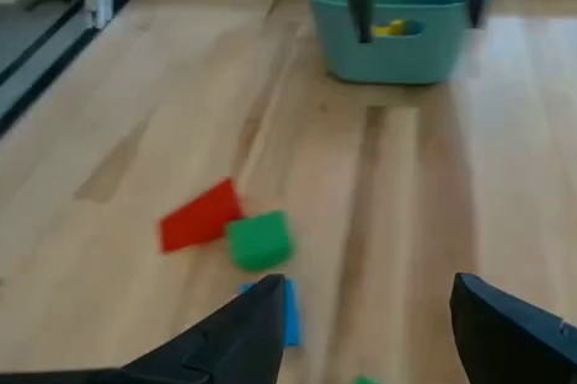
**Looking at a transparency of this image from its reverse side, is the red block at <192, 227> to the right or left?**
right

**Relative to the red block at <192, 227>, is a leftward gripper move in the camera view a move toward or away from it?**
toward

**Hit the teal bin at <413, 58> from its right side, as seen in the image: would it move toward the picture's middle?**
yes

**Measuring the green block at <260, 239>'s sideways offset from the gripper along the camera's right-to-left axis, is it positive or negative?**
positive

